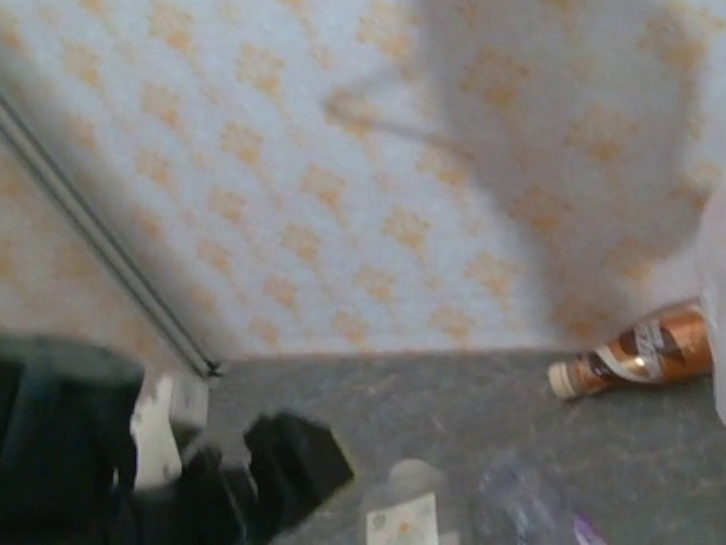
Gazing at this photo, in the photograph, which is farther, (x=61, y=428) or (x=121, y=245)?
(x=121, y=245)

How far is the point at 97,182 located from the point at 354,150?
380 mm

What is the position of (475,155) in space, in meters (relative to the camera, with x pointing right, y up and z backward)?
(0.098, 0.101, -0.611)

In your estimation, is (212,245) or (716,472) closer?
(716,472)

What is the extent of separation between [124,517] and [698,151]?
0.46 m

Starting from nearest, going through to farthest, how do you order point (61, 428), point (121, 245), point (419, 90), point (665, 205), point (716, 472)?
point (61, 428), point (716, 472), point (665, 205), point (419, 90), point (121, 245)

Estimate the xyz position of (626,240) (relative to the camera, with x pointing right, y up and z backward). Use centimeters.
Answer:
(22.7, 2.8, -59.1)

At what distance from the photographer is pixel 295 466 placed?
0.38 metres

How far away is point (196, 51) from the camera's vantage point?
26.92 inches

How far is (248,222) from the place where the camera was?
810mm

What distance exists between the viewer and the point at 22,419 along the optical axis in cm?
29.0

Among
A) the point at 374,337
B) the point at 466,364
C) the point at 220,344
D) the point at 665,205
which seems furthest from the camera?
the point at 220,344

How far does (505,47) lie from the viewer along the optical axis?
538mm

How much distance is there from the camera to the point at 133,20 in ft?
2.28

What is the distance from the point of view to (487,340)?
2.454 feet

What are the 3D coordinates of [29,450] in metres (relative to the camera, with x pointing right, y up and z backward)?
(-0.134, -0.072, -0.291)

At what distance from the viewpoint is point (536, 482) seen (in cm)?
52.3

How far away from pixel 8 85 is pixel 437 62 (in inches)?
20.88

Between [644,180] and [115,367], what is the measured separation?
1.381 feet

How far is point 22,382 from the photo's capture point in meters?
0.29

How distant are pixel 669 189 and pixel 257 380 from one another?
565mm

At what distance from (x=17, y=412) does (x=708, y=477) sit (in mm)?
466

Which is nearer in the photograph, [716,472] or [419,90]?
[716,472]
